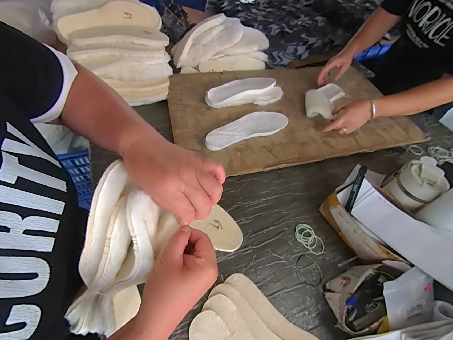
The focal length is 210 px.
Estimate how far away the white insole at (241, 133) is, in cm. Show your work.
Edges: (204, 142), (287, 117)
Actual size ≈ 27.7 cm
Apparent size = √((287 − 204)² + (142 − 117)²) = 87 px
Depth = focal length × actual size / apparent size = 210 × 27.7 / 87 = 66.9 cm
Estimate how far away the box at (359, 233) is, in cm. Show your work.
Edges: (358, 163), (400, 261)
Actual size ≈ 25.5 cm
Apparent size = √((400 − 358)² + (261 − 163)²) = 107 px
Depth = focal length × actual size / apparent size = 210 × 25.5 / 107 = 50.0 cm
